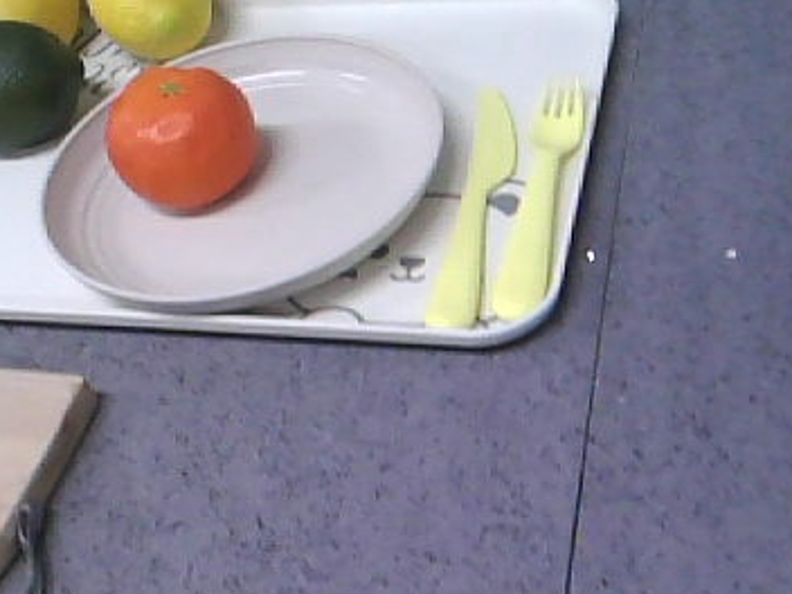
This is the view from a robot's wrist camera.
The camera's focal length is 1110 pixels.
(1) If this photo were flipped horizontally, which side would the orange @ [181, 136] be on, left or right?
Solution: right
(2) Suppose someone mistakenly exchanged the positions of the yellow-green knife @ [457, 298] and the orange @ [181, 136]. Would the orange @ [181, 136] end up on the left or right of the yellow-green knife @ [457, 298] from this camera's view?
Solution: right
